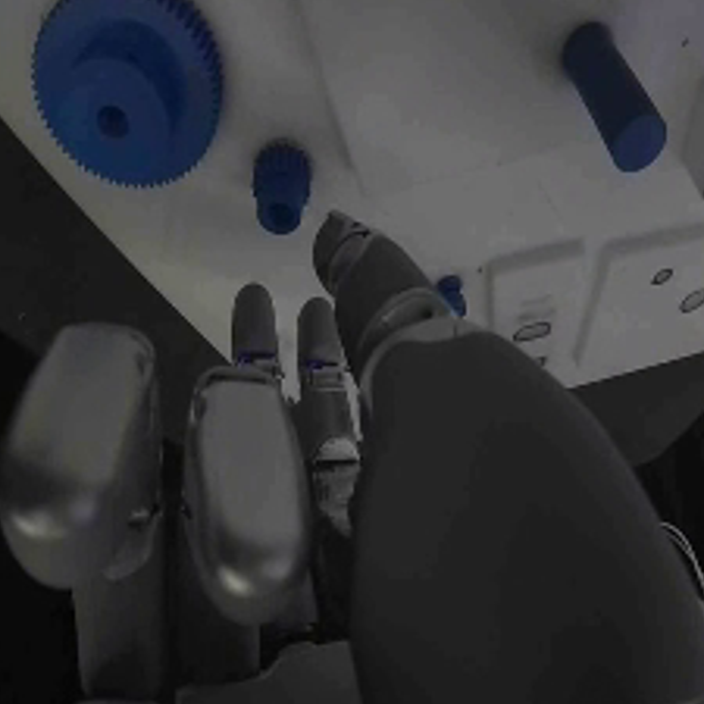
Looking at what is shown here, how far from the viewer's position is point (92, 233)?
17.1 centimetres

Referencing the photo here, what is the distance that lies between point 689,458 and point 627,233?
1.406m

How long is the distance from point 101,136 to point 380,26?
0.285 feet

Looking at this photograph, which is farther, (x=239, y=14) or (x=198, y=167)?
(x=198, y=167)

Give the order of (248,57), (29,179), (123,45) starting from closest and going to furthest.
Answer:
(123,45) < (248,57) < (29,179)

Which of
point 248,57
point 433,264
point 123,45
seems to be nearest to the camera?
point 123,45

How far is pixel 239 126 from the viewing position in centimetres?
13.9

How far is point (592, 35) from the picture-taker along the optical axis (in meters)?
0.100

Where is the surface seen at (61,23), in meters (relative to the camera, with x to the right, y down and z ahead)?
(-0.084, -0.076, 0.092)

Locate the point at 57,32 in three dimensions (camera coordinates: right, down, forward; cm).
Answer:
(-8.6, -7.5, 9.3)

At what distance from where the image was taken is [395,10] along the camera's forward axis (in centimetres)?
10.3

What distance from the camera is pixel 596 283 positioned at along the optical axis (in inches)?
8.36

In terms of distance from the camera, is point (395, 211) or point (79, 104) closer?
point (79, 104)

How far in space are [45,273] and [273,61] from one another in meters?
0.151

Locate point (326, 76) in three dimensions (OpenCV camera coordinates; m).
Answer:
(-0.008, -0.067, 0.118)

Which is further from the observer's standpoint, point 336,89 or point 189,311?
point 189,311

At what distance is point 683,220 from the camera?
0.586 feet

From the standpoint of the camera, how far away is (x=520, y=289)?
20.8 centimetres

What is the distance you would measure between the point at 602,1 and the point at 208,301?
0.194 meters

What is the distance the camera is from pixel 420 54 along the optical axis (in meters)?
0.113

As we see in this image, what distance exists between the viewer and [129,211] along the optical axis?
0.526ft

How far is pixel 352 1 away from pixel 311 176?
6.4cm

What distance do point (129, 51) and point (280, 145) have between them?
0.060 m
